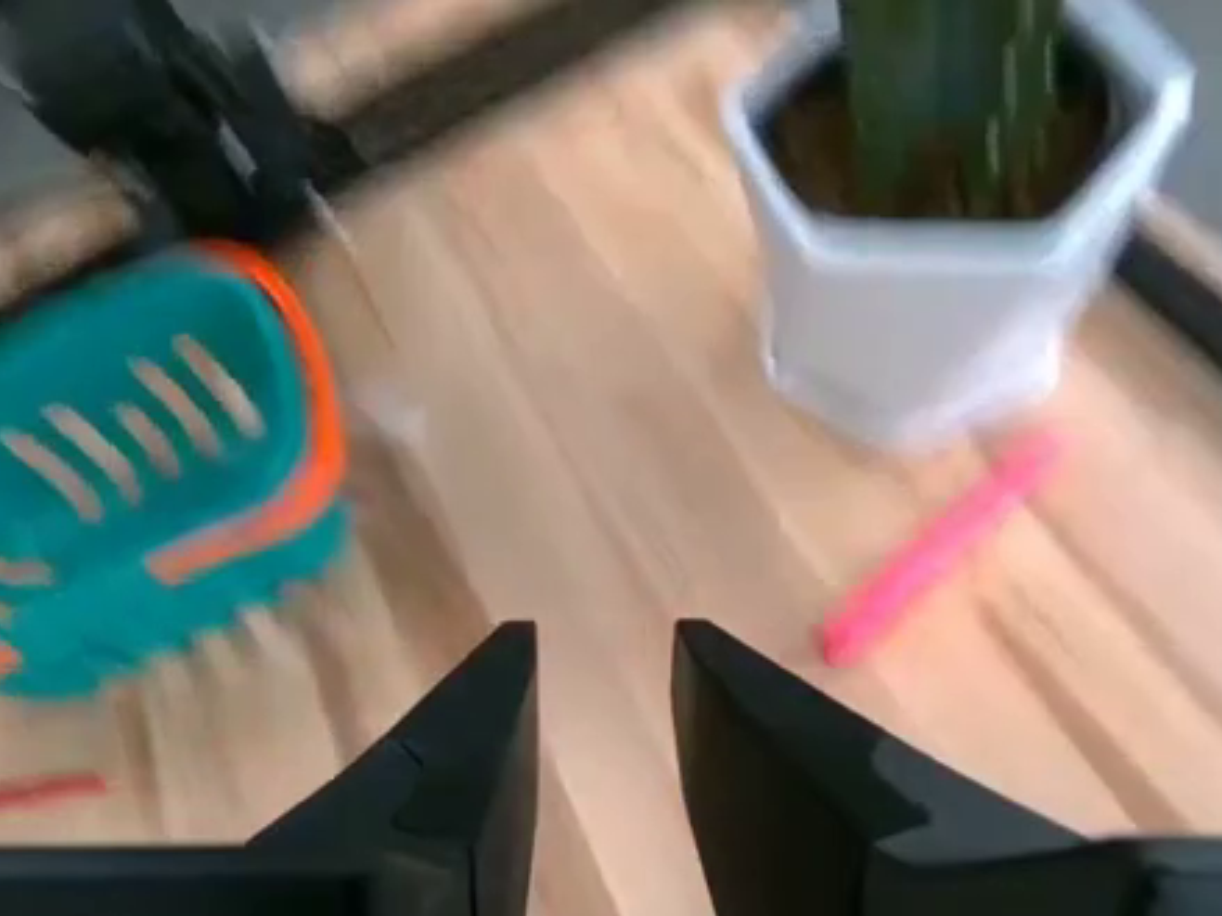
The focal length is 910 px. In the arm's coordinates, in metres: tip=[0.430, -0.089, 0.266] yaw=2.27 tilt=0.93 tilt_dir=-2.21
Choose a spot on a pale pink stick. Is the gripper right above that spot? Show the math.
Pale pink stick: at (875, 608)
Where the gripper would land: (774, 910)
Offset right in the picture ≈ 0.056 m
Offset up in the picture ≈ 0.110 m
Picture right, in the arm's axes = (cos(yaw), sin(yaw)) = (cos(2.27), sin(2.27)) = (-0.644, 0.765)
Picture up, in the arm's axes = (-sin(yaw), cos(yaw)) = (-0.765, -0.644)
Move = offset right × picture right + offset up × picture up = 0.056 × (-0.644, 0.765) + 0.110 × (-0.765, -0.644) = (-0.120, -0.028) m
Goal = tip + move = (0.430, -0.089) + (-0.120, -0.028) = (0.310, -0.117) m
Length of the move = √((-0.120)² + (-0.028)²) = 0.123 m
Lined up (within 0.02 m)? 0.123 ≥ 0.02, so no
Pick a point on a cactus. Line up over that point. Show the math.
Cactus: at (947, 57)
Where the gripper would land: (774, 910)
Offset right in the picture ≈ 0.090 m
Offset up in the picture ≈ 0.205 m
Picture right, in the arm's axes = (cos(yaw), sin(yaw)) = (cos(2.27), sin(2.27)) = (-0.644, 0.765)
Picture up, in the arm's axes = (-sin(yaw), cos(yaw)) = (-0.765, -0.644)
Move = offset right × picture right + offset up × picture up = 0.090 × (-0.644, 0.765) + 0.205 × (-0.765, -0.644) = (-0.215, -0.063) m
Goal = tip + move = (0.430, -0.089) + (-0.215, -0.063) = (0.215, -0.152) m
Length of the move = √((-0.215)² + (-0.063)²) = 0.224 m
Lined up before moving (within 0.02 m)? 0.224 ≥ 0.02, so no
